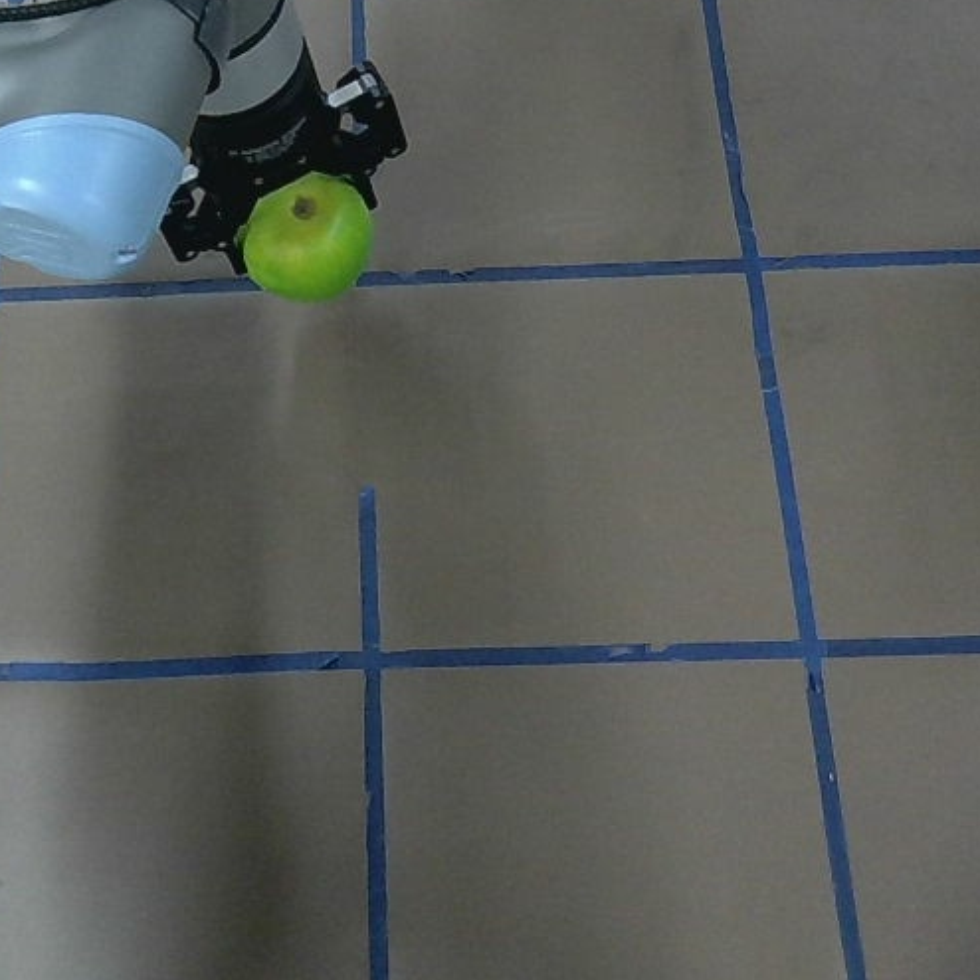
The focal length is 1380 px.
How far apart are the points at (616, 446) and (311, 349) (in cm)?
19.5
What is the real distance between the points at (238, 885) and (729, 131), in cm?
55.5
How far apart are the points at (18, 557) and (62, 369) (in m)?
0.120
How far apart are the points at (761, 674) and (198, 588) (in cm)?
32.1
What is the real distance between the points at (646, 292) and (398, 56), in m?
0.238
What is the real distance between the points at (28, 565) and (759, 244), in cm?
49.5
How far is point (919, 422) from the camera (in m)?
0.828
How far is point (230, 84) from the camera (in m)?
0.621
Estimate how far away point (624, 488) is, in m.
0.824
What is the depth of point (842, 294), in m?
0.864
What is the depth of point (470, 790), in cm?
75.2
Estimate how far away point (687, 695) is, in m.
0.769
